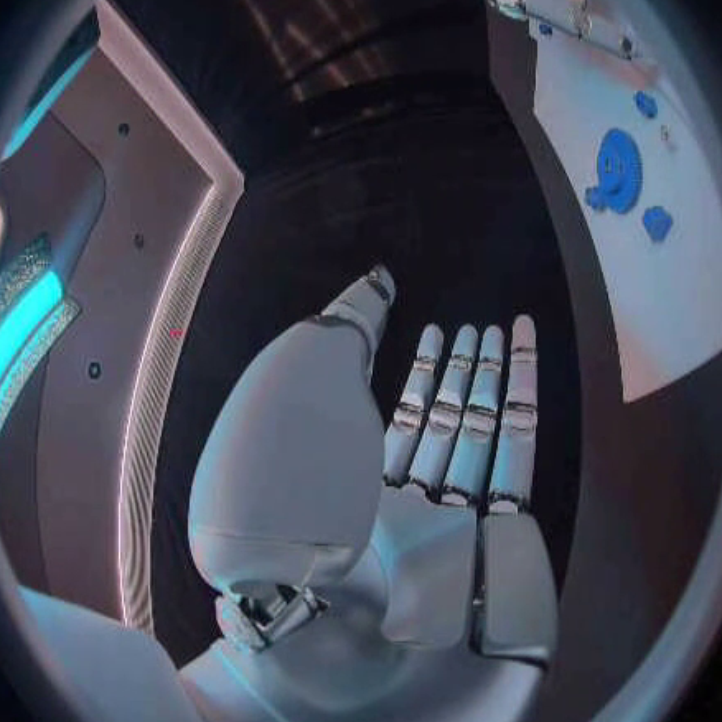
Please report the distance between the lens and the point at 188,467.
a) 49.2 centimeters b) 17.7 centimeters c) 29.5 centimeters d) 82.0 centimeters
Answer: d
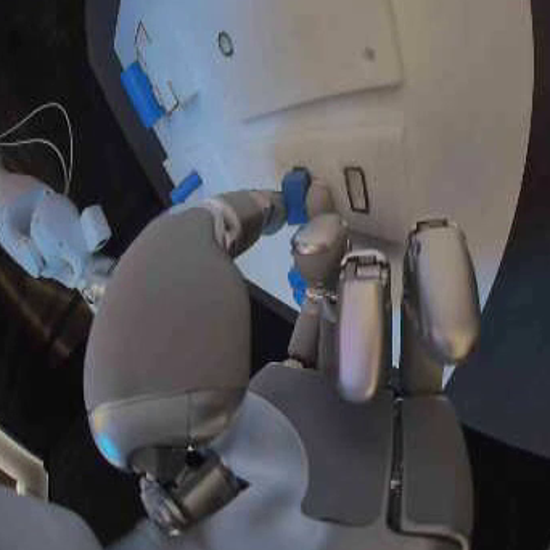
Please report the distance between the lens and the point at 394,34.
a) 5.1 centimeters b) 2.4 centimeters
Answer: a
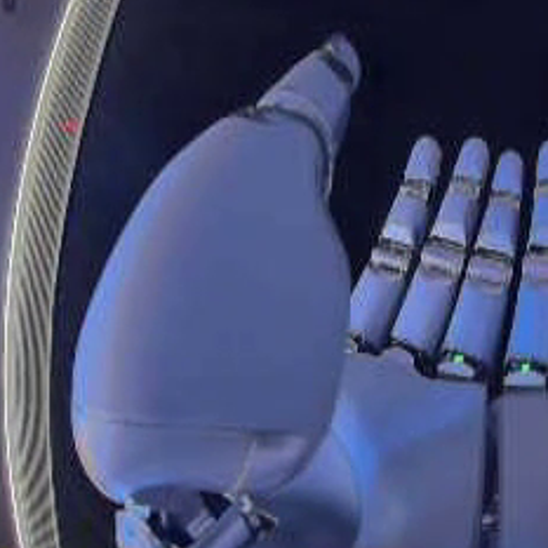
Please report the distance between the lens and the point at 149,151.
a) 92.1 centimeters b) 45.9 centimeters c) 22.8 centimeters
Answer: a
